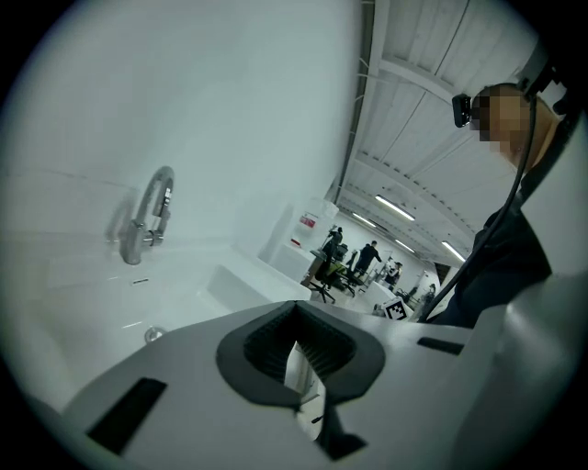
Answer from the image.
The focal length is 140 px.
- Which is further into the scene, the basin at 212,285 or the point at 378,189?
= point at 378,189
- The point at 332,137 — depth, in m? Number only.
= 1.32
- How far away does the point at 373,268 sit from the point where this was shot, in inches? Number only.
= 170
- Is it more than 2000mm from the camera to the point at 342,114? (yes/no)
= no
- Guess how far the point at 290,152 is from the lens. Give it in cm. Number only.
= 81
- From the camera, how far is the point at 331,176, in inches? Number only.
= 96
